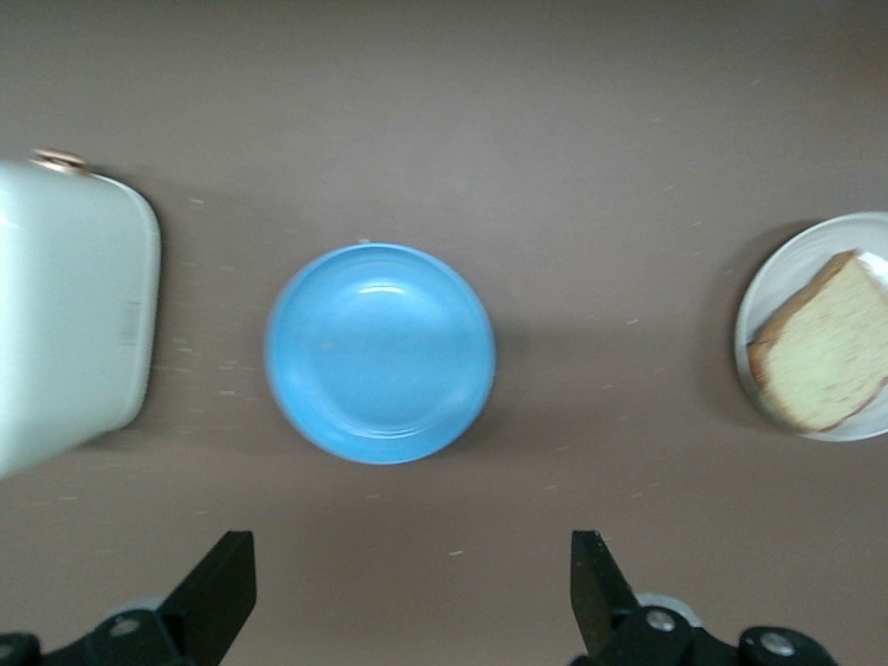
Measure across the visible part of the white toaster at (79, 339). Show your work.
Physical size ≈ 23.6 cm
Edge pixels: (79, 158), (79, 443)
Size in the image = 443 − 158 = 285 px
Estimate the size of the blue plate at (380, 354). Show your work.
Physical size ≈ 20.2 cm
Edge pixels: (267, 353), (494, 353)
Size in the image = 494 − 267 = 227 px
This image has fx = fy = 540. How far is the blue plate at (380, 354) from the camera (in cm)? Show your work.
Depth = focal length × physical size ÷ size in the image = 540 × 20.2 ÷ 227 = 48.1 cm
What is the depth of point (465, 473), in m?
0.518
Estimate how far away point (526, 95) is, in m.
0.461
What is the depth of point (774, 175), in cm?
46.6
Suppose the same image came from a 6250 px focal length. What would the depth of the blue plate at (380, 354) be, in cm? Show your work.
Depth = focal length × physical size ÷ size in the image = 6250 × 20.2 ÷ 227 = 556.2 cm
